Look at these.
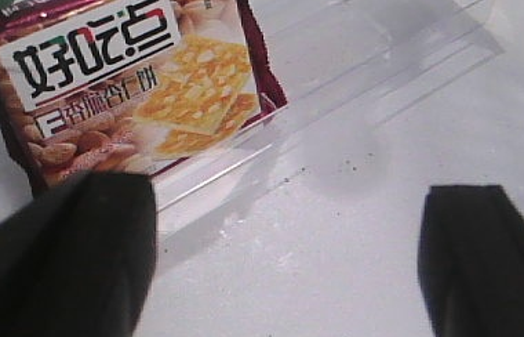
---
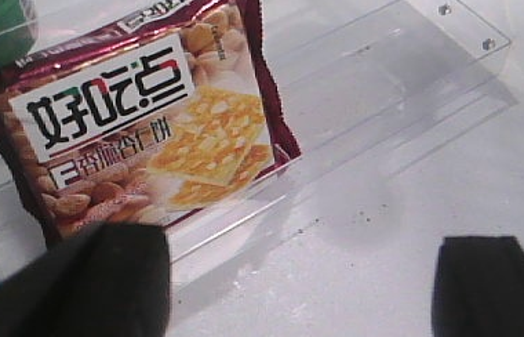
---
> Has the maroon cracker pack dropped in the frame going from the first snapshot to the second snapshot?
yes
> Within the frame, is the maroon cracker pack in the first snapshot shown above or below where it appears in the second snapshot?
above
